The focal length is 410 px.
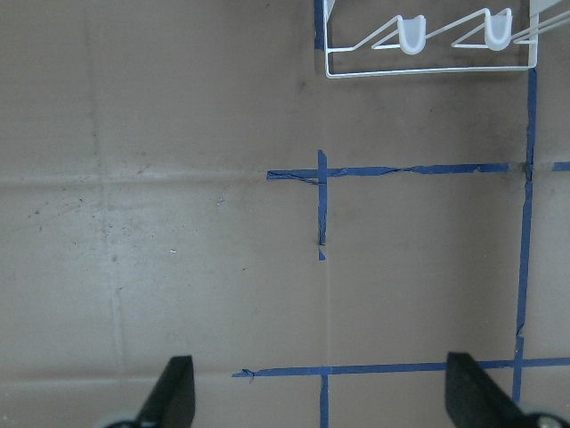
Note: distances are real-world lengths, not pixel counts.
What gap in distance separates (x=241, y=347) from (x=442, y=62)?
0.400 metres

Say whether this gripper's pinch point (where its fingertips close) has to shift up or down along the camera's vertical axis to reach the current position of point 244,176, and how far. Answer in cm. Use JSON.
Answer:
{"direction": "up", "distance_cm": 10.0}

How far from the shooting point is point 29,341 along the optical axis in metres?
0.497

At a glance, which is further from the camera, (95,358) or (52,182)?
(95,358)

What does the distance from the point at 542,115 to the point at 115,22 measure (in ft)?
1.588

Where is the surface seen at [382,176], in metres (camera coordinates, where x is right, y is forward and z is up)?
(0.109, 0.474, 0.043)

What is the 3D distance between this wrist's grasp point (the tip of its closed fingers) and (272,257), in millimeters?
327

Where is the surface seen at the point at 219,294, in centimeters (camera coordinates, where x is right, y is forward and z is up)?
(-8.0, 49.1, -9.5)

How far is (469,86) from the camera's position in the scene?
46.1 cm

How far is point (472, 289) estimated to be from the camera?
0.494 meters

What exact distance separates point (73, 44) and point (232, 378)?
0.423 metres

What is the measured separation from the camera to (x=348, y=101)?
462 millimetres

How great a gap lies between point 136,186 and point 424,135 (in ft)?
1.087

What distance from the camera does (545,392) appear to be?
515mm

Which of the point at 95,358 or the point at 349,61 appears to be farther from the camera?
the point at 95,358

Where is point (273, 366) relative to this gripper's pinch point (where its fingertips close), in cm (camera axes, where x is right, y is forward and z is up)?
(-2.8, 34.5, -12.7)

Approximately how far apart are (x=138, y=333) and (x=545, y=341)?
495mm

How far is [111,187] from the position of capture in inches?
18.57

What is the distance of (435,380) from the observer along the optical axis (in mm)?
510

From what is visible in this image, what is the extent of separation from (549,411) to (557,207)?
0.852ft

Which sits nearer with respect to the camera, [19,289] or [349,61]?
[349,61]

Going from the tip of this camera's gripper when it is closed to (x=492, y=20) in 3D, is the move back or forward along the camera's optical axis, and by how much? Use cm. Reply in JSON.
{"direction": "forward", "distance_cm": 13.9}

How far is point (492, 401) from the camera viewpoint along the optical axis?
0.113 meters

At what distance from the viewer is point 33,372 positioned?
1.648 feet

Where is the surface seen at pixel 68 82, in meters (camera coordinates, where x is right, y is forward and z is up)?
(-0.240, 0.454, 0.145)
